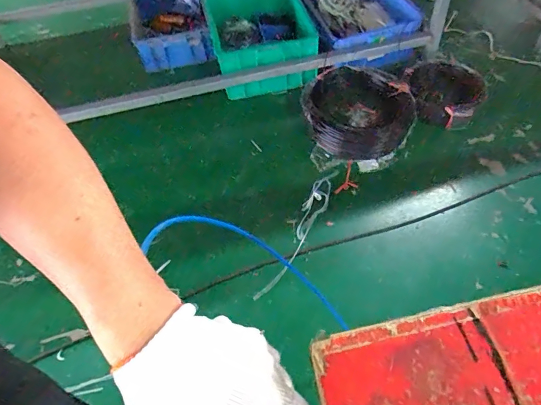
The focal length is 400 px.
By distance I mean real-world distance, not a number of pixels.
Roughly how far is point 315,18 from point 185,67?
61.5 centimetres

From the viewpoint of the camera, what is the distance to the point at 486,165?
4.267 ft

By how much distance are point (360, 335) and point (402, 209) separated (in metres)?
1.00

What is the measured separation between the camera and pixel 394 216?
4.156 ft

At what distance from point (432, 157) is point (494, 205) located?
10.09 inches

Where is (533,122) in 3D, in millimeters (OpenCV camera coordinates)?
(903, -274, 1308)

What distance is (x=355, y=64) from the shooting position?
5.046 ft

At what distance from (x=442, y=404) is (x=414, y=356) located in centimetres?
3.8

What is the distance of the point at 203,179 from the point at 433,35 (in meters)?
1.06

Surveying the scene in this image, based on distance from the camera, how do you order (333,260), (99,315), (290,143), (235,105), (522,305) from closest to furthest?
(99,315)
(522,305)
(333,260)
(290,143)
(235,105)

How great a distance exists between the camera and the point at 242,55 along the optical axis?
165.9 centimetres

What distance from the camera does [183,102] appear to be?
1666 millimetres

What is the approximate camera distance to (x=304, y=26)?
1.73m

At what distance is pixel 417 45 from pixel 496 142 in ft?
1.66

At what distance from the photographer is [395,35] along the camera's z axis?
153.6cm

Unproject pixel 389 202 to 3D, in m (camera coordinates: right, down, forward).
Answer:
(0.399, 0.000, 1.318)

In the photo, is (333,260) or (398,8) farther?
(398,8)

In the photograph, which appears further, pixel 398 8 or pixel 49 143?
pixel 398 8

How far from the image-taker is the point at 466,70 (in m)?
1.44

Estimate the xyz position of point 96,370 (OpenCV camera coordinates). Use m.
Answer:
(-0.468, 0.452, 1.132)

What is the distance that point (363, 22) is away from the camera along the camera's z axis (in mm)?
1739

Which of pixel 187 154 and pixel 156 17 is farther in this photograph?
pixel 156 17

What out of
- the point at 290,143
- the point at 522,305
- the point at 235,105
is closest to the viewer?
the point at 522,305
